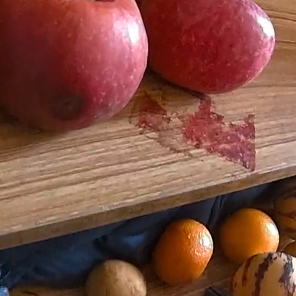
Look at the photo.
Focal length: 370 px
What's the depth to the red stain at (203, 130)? about 172 mm
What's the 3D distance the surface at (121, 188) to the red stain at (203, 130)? about 55 mm
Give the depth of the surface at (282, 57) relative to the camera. about 249 mm
